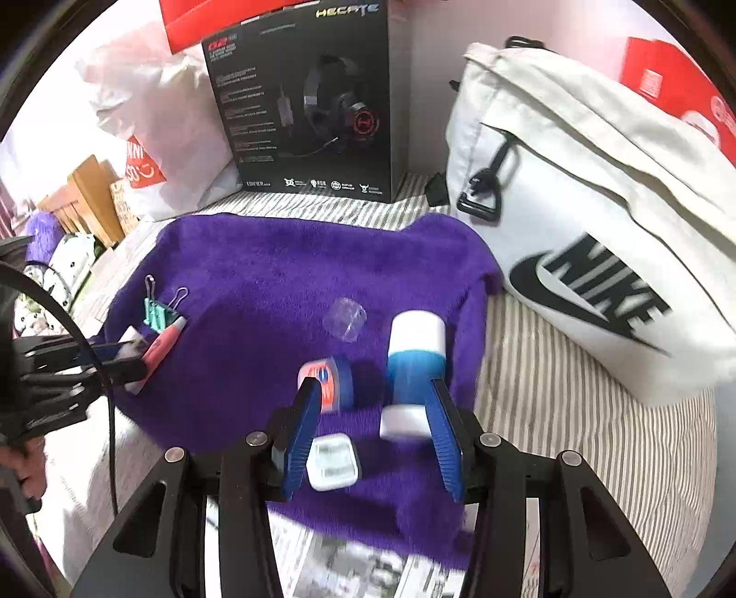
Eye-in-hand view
Q: What's the range from the camera to pixel (266,462)? (Unit: inches) Return JSON.
A: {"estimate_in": 2.7}
Q: Tell me the distance from the viewpoint to pixel (537,211). (Unit: inches) Return JSON.
A: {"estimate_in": 6.1}
Q: Along the viewing direction, how far away is pixel (606,226)? (Unit: inches) Return JSON.
A: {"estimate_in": 4.9}
Q: how about pixel (472,507), is it farther than 2 inches from the camera
Return JSON.
A: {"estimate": true}
